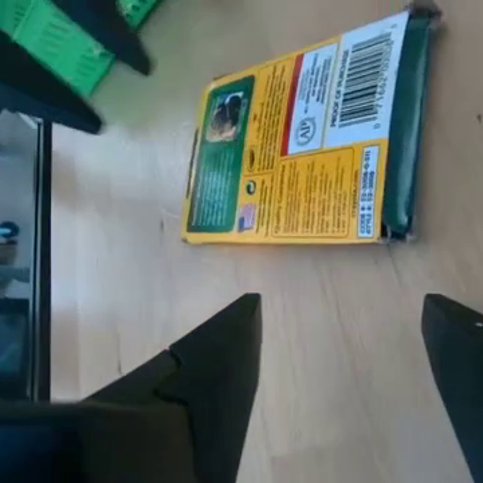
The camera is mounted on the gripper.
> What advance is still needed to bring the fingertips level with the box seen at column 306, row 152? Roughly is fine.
The box seen at column 306, row 152 is 0.05 m ahead.
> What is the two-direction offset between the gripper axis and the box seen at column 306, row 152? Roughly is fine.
It's 0.01 m left and 0.03 m up.
